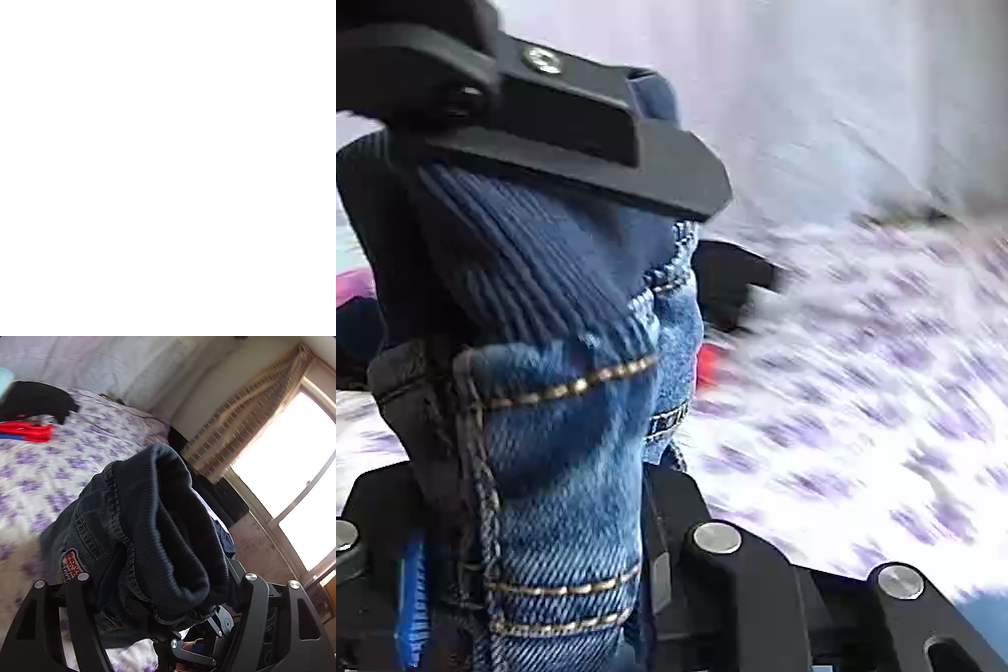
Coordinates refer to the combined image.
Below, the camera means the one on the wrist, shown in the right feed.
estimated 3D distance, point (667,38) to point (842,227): 384 mm
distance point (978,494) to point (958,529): 52 mm
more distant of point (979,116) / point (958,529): point (979,116)
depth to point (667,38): 858 mm
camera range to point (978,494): 399 mm
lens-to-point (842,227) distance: 880 mm
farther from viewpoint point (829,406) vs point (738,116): point (738,116)
